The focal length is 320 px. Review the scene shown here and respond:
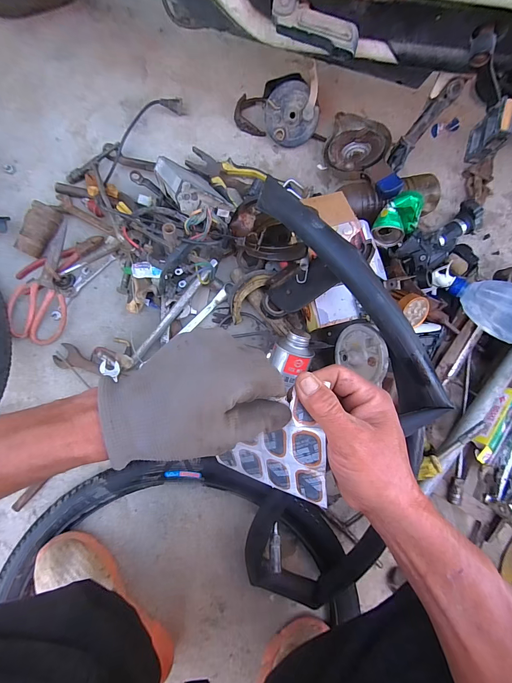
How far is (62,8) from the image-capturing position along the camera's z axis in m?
0.597

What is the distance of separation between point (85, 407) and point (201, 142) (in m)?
0.564

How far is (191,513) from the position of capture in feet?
1.751

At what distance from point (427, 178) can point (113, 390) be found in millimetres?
615

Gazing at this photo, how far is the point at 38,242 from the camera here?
524mm

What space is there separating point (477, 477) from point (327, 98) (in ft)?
2.473

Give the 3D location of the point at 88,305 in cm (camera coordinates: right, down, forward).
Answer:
(-29.4, -6.2, 55.2)

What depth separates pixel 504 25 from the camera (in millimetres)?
396

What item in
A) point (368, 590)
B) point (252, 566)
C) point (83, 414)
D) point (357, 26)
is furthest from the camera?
point (368, 590)

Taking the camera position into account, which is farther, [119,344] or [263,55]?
[263,55]

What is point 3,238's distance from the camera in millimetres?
552

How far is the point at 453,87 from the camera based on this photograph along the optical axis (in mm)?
491

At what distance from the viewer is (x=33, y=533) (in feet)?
1.602

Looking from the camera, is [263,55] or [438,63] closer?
[438,63]

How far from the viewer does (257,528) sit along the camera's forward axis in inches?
19.25

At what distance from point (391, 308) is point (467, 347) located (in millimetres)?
286

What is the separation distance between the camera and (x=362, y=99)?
639 mm

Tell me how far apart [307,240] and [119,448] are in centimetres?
31.3

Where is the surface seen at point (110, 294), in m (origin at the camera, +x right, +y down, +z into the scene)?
(-0.258, -0.083, 0.560)

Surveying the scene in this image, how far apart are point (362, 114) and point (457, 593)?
0.759 m

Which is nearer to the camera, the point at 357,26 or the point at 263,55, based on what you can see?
the point at 357,26

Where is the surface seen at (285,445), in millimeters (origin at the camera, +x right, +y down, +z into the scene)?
(25, 89, 272)

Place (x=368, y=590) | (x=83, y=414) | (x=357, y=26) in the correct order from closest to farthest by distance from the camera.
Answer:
(x=83, y=414), (x=357, y=26), (x=368, y=590)
